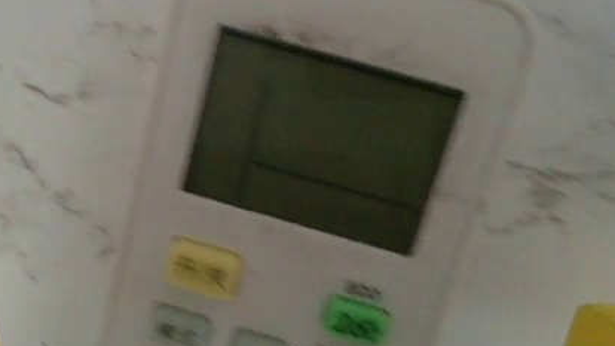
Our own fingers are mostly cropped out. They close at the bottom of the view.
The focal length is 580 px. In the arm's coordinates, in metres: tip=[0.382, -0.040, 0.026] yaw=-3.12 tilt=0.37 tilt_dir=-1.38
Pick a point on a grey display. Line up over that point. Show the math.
Grey display: at (324, 140)
Where the gripper would land: (280, 330)
Offset right in the picture ~ 0.007 m
Offset up in the picture ~ 0.031 m
Picture right, in the arm's axes = (cos(yaw), sin(yaw)) = (cos(-3.12), sin(-3.12)) = (-1.000, -0.022)
Picture up, in the arm's axes = (-sin(yaw), cos(yaw)) = (0.022, -1.000)
Move = offset right * picture right + offset up * picture up = 0.007 * (-1.000, -0.022) + 0.031 * (0.022, -1.000) = (-0.006, -0.031) m
Goal = tip + move = (0.382, -0.040) + (-0.006, -0.031) = (0.376, -0.071) m
Length of the move = sqrt((-0.006)**2 + (-0.031)**2) = 0.032 m
Lined up before moving (within 0.02 m)? 0.032 >= 0.02, so no
